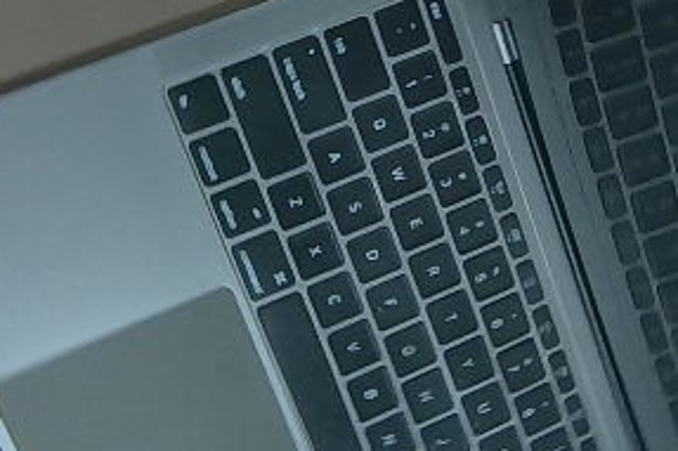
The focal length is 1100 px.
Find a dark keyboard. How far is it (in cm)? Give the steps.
Position in the image: (341, 147)
Endpoints: (300, 418), (554, 322)
Size in the image = √((554 − 300)² + (418 − 322)²) = 272 px
Real size ≈ 10.2 cm
Distance from the camera = focal length × real size ÷ size in the image = 1100 × 10.2 ÷ 272 = 41.2 cm
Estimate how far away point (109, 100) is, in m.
0.36
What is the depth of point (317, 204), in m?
0.39
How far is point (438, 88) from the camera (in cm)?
39.4
